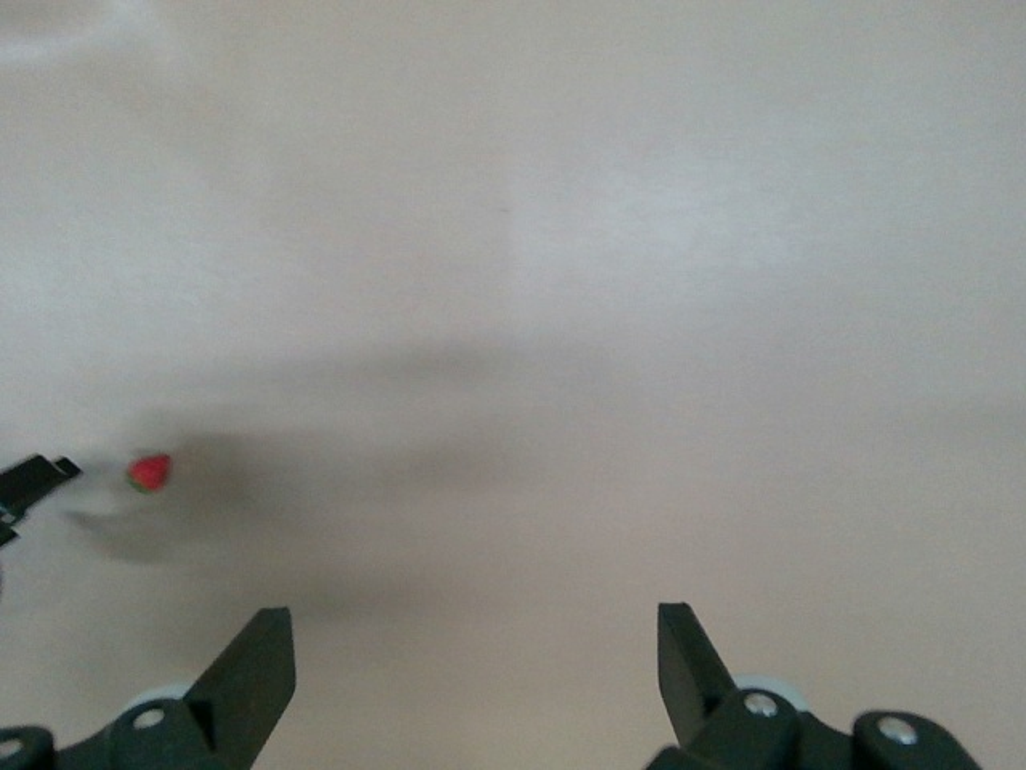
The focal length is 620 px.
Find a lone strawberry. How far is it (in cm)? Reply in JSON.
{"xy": [149, 470], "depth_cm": 57.4}
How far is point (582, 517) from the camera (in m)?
0.56
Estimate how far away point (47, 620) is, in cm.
62.1
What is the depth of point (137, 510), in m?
0.59
